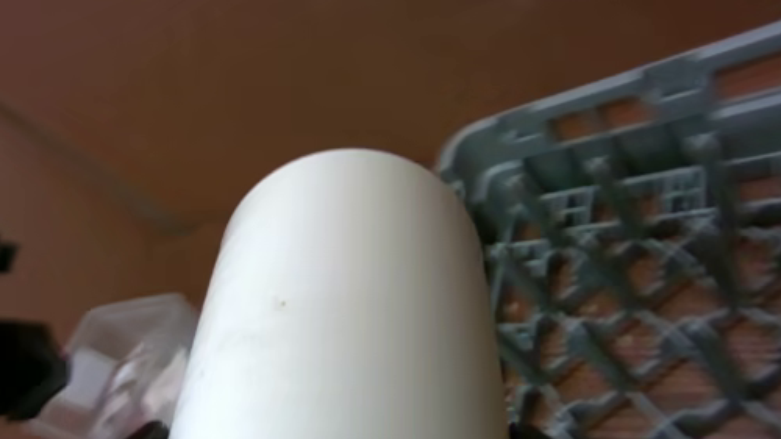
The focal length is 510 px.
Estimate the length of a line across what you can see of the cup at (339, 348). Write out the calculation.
Real size ≈ 5.6 cm
Endpoints: (192, 348), (495, 348)
Size in the image = 495 − 192 = 303 px
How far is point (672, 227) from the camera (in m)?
0.33
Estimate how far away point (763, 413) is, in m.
0.25
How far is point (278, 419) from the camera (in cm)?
7.2
